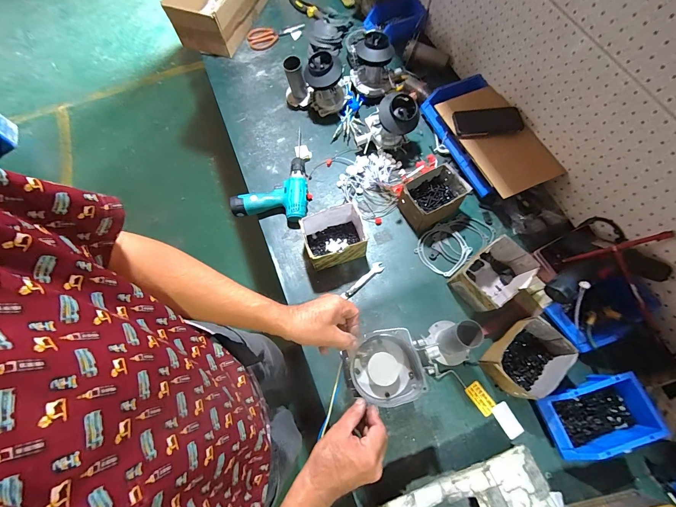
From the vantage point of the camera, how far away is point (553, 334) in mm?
627

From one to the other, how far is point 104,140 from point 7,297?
210.3 cm

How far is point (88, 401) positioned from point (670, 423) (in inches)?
34.18

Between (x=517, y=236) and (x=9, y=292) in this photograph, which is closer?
(x=9, y=292)

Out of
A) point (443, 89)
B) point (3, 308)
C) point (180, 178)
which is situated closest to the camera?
point (3, 308)

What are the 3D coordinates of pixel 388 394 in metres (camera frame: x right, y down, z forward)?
(0.084, 0.236, 0.509)

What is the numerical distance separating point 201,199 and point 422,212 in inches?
54.12

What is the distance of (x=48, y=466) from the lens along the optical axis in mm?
159

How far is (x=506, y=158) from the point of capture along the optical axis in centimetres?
76.3

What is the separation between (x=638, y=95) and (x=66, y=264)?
0.871 m

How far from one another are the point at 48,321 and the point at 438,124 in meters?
0.936

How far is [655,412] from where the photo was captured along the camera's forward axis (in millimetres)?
568

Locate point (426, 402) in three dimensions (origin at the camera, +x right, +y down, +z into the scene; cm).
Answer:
(19.3, 32.4, 66.1)

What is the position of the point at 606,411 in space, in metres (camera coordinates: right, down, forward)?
(0.545, 0.321, 0.618)

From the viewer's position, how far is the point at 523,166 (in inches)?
29.36

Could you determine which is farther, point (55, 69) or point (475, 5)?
point (55, 69)

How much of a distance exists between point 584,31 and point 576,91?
0.109m

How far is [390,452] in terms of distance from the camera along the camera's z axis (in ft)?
2.070

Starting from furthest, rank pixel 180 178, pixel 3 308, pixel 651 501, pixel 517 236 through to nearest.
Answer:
1. pixel 180 178
2. pixel 517 236
3. pixel 651 501
4. pixel 3 308

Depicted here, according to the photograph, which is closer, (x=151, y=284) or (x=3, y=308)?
(x=3, y=308)

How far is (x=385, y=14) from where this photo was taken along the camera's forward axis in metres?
1.037

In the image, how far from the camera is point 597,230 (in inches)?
28.18

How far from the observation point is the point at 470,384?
2.197 feet
